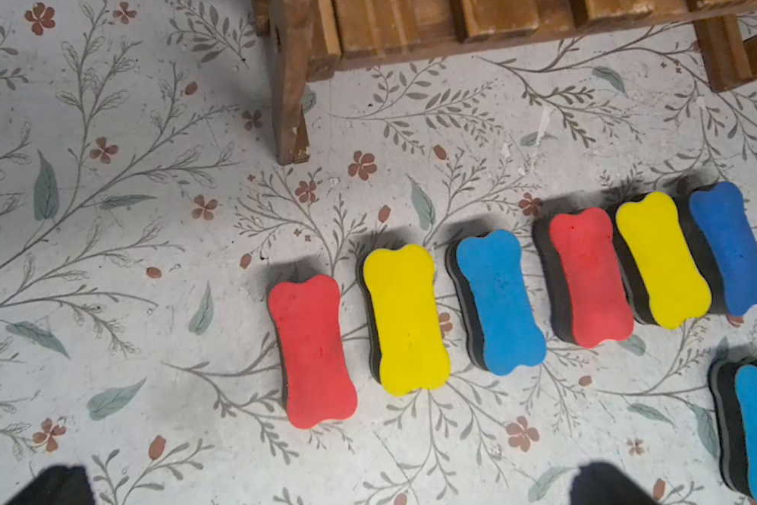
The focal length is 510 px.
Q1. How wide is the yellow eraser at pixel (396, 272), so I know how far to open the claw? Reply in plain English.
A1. I'd estimate 3.4 cm.

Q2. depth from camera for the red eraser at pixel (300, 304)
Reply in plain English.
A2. I'd say 26.2 cm.

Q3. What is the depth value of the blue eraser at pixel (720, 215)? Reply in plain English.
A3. I'd estimate 29.4 cm.

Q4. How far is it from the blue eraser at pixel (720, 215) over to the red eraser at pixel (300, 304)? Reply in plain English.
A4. Around 24.6 cm.

